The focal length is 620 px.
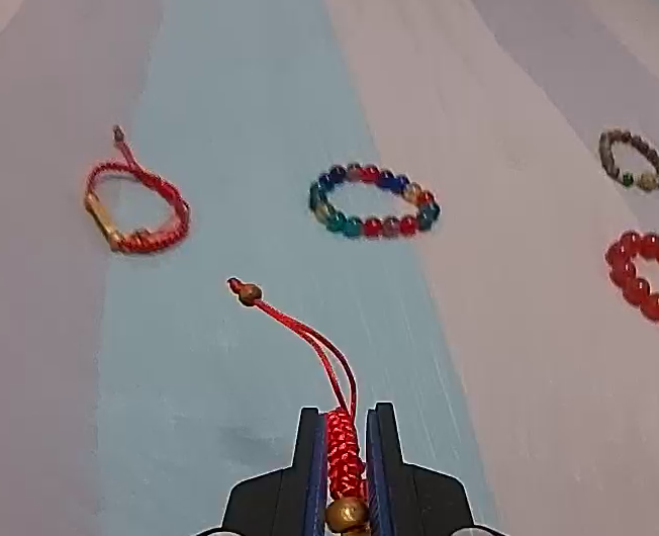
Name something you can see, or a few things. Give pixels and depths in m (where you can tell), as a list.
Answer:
- red cord bracelet (341, 468)
- brown bead bracelet (634, 162)
- multicoloured bead bracelet (374, 202)
- bed (248, 43): 0.461 m

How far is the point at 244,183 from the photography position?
0.338 metres

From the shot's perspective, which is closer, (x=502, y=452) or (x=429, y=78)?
(x=502, y=452)

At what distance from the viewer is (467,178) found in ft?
1.177

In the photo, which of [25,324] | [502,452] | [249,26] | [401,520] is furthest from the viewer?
[249,26]

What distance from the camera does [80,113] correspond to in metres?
0.379

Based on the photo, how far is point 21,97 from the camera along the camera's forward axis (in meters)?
0.392

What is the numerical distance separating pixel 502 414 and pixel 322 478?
0.168 metres

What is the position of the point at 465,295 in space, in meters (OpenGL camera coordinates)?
(0.065, -0.013, -0.294)

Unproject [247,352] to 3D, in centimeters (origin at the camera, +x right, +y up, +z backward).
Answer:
(-3.5, -3.6, -26.2)

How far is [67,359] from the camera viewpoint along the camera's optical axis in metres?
0.249

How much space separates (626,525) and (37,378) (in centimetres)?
25.3

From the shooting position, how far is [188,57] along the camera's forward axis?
1.440 ft

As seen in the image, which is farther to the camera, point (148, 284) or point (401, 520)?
point (148, 284)

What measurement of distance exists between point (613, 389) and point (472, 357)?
0.229 ft

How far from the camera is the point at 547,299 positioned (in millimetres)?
297

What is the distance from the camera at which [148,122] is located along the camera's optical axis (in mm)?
375

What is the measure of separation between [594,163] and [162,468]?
1.069 ft
